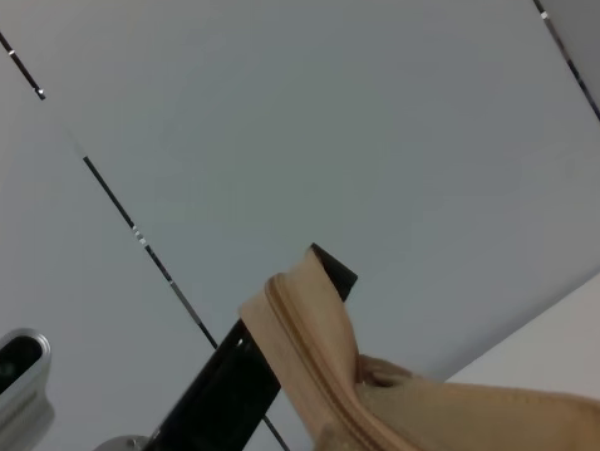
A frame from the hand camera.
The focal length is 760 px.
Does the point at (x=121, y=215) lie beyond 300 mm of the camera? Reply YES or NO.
YES

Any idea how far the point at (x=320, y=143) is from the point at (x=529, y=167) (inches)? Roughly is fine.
8 in

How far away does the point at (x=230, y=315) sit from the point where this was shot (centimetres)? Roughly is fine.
69 cm

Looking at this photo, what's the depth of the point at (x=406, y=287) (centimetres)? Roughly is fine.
70 cm

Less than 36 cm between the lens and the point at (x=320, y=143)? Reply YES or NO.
NO

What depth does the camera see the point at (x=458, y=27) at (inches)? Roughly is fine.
26 in

